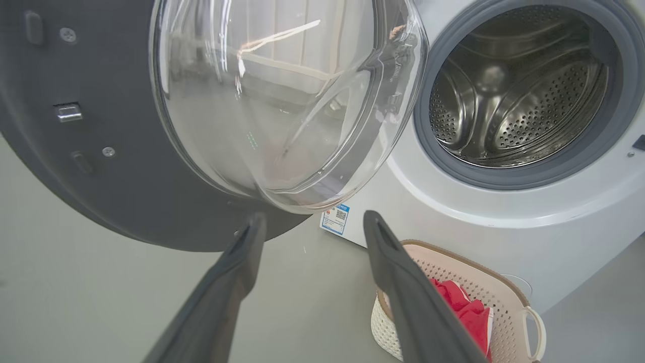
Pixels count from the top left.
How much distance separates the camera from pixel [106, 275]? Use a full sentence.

The depth at pixel [106, 275] is 53.1 cm.

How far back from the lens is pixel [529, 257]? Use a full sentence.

Measured from the camera, pixel [529, 257] is 50.9 cm away.

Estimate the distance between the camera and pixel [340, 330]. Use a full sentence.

From the viewpoint of this photo, pixel [340, 330] is 54.1 cm away.

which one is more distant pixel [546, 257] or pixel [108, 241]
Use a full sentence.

Ranking pixel [546, 257] and pixel [108, 241] by depth, the farther comes out as pixel [108, 241].

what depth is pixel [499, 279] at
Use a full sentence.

The z-distance from the camera to pixel [499, 279] is 54.6 cm.

